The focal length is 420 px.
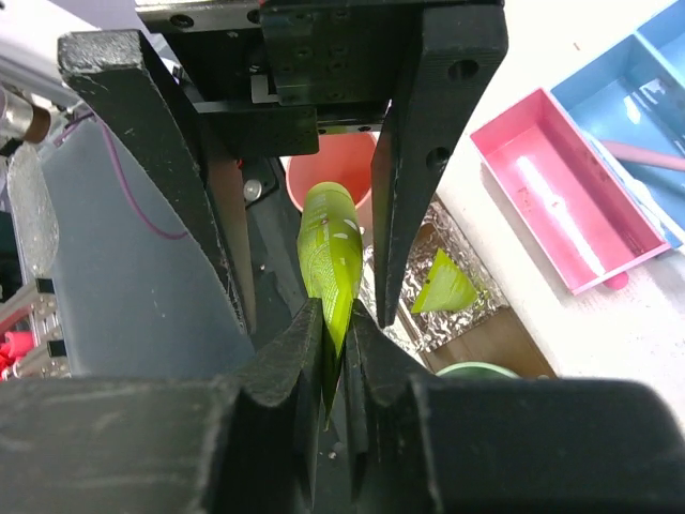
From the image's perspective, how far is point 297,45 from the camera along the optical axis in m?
0.113

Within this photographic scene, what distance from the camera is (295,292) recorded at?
0.528 metres

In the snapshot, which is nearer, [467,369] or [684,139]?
[467,369]

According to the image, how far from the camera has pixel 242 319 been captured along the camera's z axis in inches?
6.75

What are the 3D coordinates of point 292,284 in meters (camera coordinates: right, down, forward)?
(-0.060, 0.036, 0.532)

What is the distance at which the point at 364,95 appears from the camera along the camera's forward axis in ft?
0.460

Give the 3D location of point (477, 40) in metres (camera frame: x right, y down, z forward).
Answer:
(0.032, -0.051, 0.098)

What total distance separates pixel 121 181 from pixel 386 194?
0.686 m

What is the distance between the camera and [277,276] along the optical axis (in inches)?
21.39

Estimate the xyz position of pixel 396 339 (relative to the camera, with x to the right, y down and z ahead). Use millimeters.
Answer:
(48, 72, 362)

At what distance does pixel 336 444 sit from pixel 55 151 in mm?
769

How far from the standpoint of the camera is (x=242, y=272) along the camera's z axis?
16.7cm

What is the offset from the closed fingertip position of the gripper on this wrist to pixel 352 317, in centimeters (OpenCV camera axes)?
(0.7, -0.1, -2.7)

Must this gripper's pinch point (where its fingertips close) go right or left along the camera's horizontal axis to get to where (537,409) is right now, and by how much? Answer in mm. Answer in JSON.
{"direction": "right", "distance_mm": 18}

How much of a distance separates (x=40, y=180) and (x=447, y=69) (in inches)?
37.61

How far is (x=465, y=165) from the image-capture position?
45.4 cm

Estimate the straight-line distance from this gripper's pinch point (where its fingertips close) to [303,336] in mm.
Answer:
46

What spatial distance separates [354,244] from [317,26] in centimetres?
8.1

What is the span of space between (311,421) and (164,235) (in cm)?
62.6

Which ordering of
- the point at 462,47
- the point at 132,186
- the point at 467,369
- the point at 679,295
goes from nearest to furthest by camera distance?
the point at 462,47, the point at 467,369, the point at 679,295, the point at 132,186

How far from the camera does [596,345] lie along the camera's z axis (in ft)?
1.245

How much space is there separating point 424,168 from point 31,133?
893mm

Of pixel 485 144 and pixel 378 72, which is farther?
pixel 485 144

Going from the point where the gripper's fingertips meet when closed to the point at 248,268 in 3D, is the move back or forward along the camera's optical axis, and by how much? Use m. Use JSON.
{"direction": "forward", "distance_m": 0.028}

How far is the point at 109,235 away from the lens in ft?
2.324

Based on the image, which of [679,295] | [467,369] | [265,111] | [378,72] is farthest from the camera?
[679,295]

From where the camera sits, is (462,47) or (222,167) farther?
(222,167)
